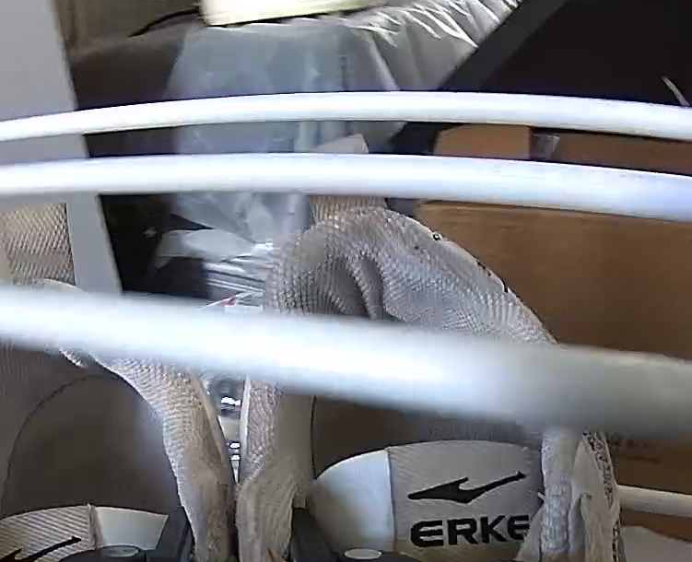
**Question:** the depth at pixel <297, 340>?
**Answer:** About 7.9 cm

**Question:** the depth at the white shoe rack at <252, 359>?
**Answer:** About 7.9 cm

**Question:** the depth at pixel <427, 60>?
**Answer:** About 72.5 cm

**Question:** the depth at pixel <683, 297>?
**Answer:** About 45.7 cm

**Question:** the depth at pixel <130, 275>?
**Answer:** About 77.5 cm

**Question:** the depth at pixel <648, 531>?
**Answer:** About 56.5 cm

